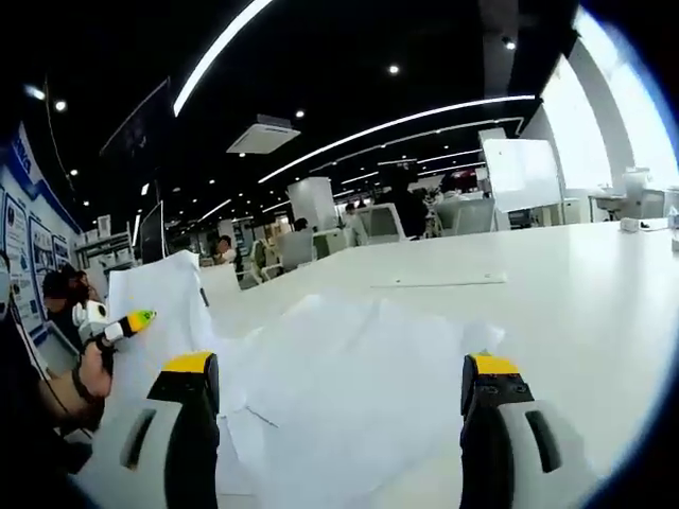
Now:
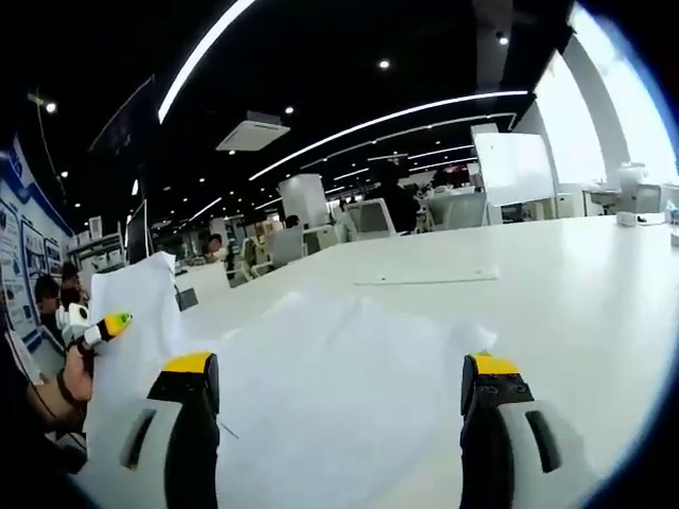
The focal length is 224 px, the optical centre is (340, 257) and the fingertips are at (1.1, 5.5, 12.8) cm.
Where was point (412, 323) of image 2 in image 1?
[428, 323]
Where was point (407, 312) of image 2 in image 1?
[423, 312]
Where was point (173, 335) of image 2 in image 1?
[202, 332]
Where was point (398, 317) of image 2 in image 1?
[415, 317]
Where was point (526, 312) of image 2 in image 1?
[532, 313]
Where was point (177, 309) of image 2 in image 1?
[204, 307]
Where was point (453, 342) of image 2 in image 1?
[465, 341]
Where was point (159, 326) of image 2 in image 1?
[187, 323]
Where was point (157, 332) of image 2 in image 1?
[185, 329]
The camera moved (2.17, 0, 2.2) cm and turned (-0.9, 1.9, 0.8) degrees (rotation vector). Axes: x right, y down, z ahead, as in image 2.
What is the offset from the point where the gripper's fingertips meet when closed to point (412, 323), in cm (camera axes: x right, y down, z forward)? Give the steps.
In image 1: (428, 323)
Lens distortion: small
Corrected for the turn = (428, 323) rotated by (0.9, -1.9, -0.8) degrees = (420, 317)
Shift in x = 420 − 412 = 8 px, too small to triangulate
Estimated depth ≈ 26.8 cm
Right of the camera ≈ 9.3 cm
Down from the camera ≈ 8.6 cm
Offset = (right, down, depth) − fingertips = (9.3, 8.6, 26.8) − (1.1, 5.5, 12.8) = (8.2, 3.1, 14.0) cm
Would the fingertips close on that exact spot? no
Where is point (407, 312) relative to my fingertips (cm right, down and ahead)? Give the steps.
In image 1: (423, 312)
Lens distortion: small
Corrected for the turn = (423, 312) rotated by (0.9, -1.9, -0.8) degrees = (415, 307)
Shift in x = 415 − 407 = 8 px, too small to triangulate
Estimated depth ≈ 30.4 cm
Right of the camera ≈ 9.7 cm
Down from the camera ≈ 7.9 cm
Offset = (right, down, depth) − fingertips = (9.7, 7.9, 30.4) − (1.1, 5.5, 12.8) = (8.6, 2.4, 17.6) cm
Would the fingertips close on that exact spot? no
